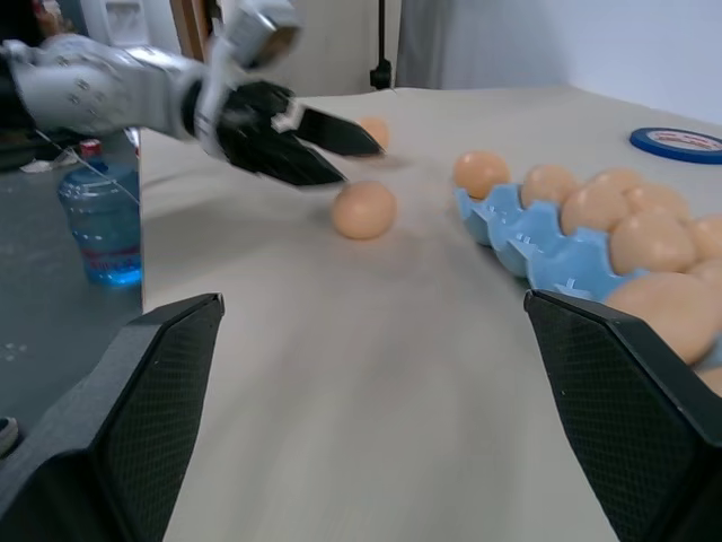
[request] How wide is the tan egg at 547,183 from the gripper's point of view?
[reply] 3.7 centimeters
